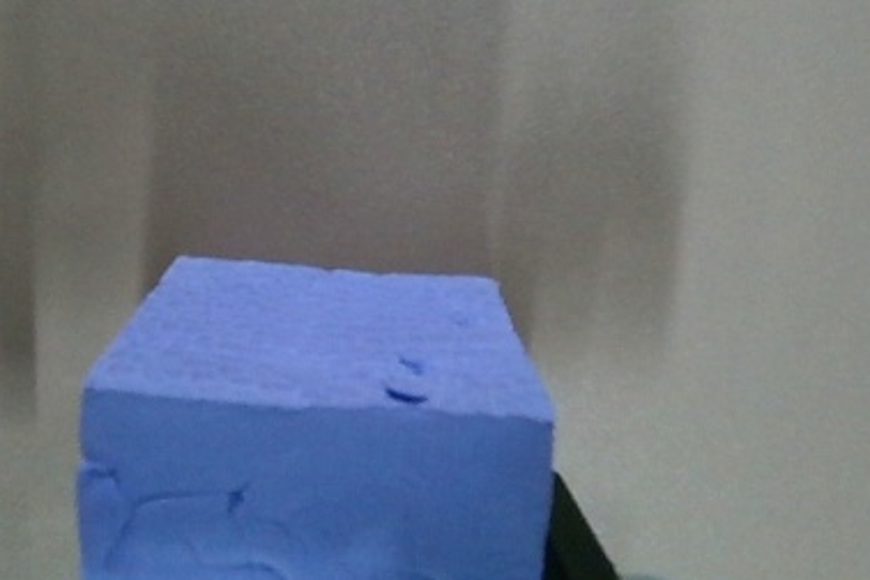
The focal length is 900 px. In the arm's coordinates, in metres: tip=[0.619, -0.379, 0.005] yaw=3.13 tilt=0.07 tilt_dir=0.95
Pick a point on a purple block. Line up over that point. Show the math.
Purple block: at (307, 500)
Spot straight below the gripper: (252, 515)
Gap right in the picture ≈ 0.014 m
Gap up in the picture ≈ 0.030 m
Picture right, in the arm's axes = (cos(yaw), sin(yaw)) = (cos(3.13), sin(3.13)) = (-1.000, 0.012)
Picture up, in the arm's axes = (-sin(yaw), cos(yaw)) = (-0.012, -1.000)
Move = gap right × picture right + gap up × picture up = 0.014 × (-1.000, 0.012) + 0.030 × (-0.012, -1.000) = (-0.014, -0.030) m
New position = tip + move = (0.619, -0.379) + (-0.014, -0.030) = (0.605, -0.409) m
Distance to move = √((-0.014)² + (-0.030)²) = 0.033 m
Lined up to begin with (within 0.02 m)? 0.033 ≥ 0.02, so no
